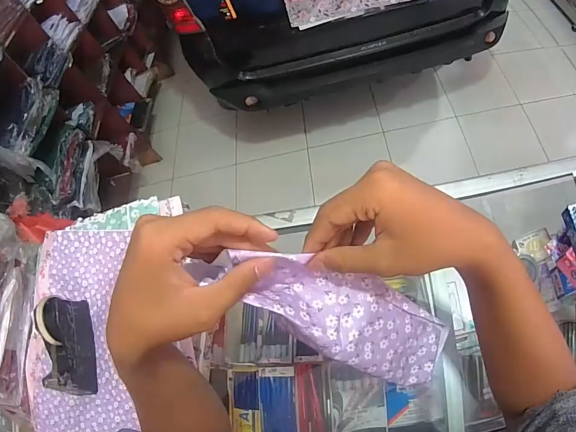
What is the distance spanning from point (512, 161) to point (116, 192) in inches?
77.57

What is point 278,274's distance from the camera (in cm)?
29.3

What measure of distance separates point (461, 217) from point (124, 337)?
0.821ft

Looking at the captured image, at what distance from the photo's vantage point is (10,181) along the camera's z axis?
100.5cm

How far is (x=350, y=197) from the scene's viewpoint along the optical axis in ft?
0.81

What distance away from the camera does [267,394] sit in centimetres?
63.1

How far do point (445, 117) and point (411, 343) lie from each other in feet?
5.38

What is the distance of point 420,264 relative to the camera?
0.23 m

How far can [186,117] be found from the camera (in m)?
2.19

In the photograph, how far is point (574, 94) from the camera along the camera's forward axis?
1.55 meters

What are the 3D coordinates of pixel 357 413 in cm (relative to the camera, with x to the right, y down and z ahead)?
(11.9, 34.2, 56.7)

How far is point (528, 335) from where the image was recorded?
25.0 centimetres

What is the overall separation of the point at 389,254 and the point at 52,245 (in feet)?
2.04

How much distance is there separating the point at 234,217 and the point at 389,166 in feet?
0.36

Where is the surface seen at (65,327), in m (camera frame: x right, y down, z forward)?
(-0.345, 0.184, 0.488)

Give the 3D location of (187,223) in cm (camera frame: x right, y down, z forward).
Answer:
(-6.4, 0.6, 23.3)

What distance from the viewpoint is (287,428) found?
59.3 cm
